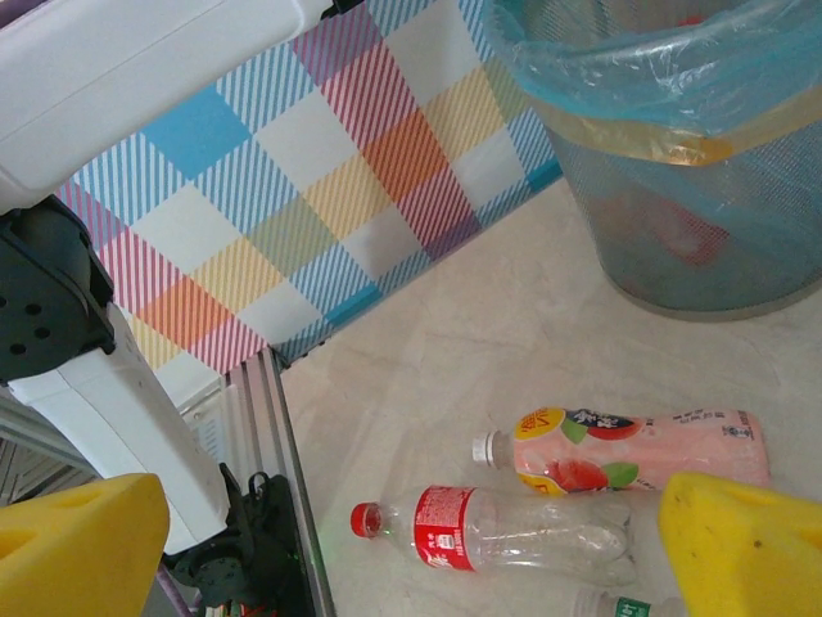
[request] how far is the bin at column 695, row 259 off the gripper centerline, left or right (mm)? No need to be exact. Don't use digits.
[reply] Right by two hundred twenty-one millimetres.
[request] Q: how far are the fingertips from the pink bottle at column 629, row 450 (mm)? No need to be exact. Don't use digits.
[reply] Three hundred sixteen millimetres.
[request] How far does the hand have to reach forward to get level with the bin at column 695, row 259 (mm)? No need to be exact. Don't use digits.
[reply] Two hundred ninety-eight millimetres.
